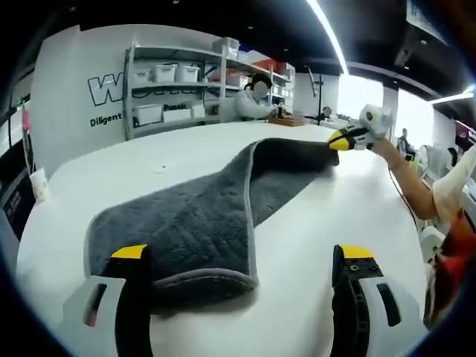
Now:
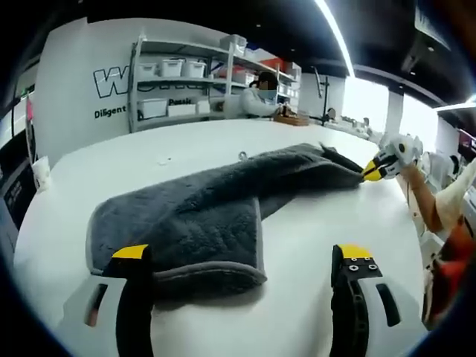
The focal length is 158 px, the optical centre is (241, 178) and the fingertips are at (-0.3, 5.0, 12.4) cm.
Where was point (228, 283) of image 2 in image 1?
[217, 290]
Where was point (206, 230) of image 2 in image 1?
[198, 238]
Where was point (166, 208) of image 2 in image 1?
[159, 218]
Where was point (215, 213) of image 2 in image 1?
[206, 220]
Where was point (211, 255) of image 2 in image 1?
[203, 263]
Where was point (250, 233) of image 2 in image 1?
[241, 240]
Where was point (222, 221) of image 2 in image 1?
[214, 228]
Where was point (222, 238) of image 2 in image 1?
[214, 245]
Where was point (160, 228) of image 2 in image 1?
[154, 238]
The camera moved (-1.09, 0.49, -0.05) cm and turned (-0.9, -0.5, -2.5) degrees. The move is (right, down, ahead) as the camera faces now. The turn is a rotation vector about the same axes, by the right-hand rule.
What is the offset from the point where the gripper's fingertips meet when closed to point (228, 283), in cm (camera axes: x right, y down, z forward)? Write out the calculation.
In image 1: (217, 290)
Lens distortion: too large to triangulate
Depth by eye: about 10.9 cm
Right of the camera: about -1.0 cm
Down from the camera: about 8.7 cm
From the fingertips = (right, down, depth) - fingertips = (-1.0, 8.7, 10.9) - (-0.3, 5.0, 12.4) = (-0.7, 3.7, -1.5) cm
Between the fingers? no
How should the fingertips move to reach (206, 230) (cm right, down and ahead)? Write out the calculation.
In image 1: (198, 238)
Lens distortion: small
Without the rotation = (198, 238) rotated by (0.9, 0.5, 2.5) degrees = (197, 233)
Disparity in x = 197 - 206 = -9 px, too small to triangulate
Depth by eye: about 16.4 cm
Right of the camera: about -3.8 cm
Down from the camera: about 5.8 cm
From the fingertips = (right, down, depth) - fingertips = (-3.8, 5.8, 16.4) - (-0.3, 5.0, 12.4) = (-3.5, 0.8, 4.0) cm
Between the fingers? no
